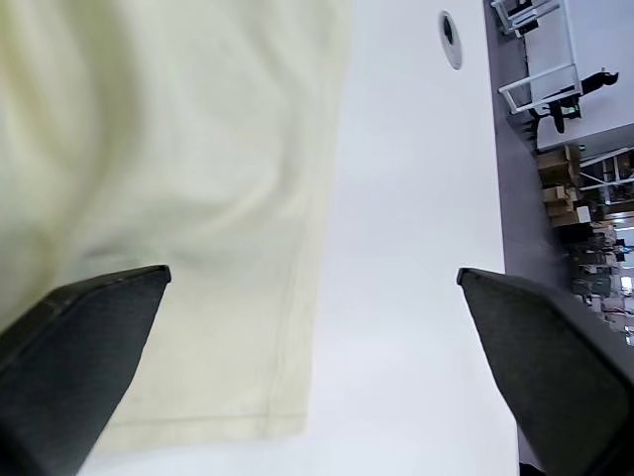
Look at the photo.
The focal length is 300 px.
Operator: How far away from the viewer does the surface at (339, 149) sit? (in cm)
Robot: 17.7 centimeters
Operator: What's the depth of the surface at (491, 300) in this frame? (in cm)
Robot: 8.3 centimeters
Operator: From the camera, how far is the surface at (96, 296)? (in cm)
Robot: 6.5 centimeters
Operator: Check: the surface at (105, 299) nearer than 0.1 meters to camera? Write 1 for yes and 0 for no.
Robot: 1
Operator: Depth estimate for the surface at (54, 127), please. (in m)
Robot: 0.077 meters
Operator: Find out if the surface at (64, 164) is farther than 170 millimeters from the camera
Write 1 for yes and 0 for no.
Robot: 0
